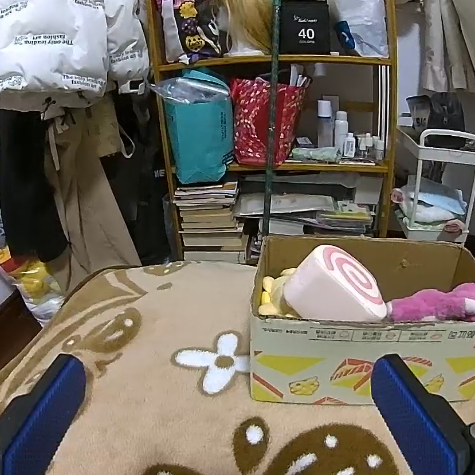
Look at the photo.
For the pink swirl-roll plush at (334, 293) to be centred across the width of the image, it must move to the left.
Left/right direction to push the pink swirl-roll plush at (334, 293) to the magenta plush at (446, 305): right.
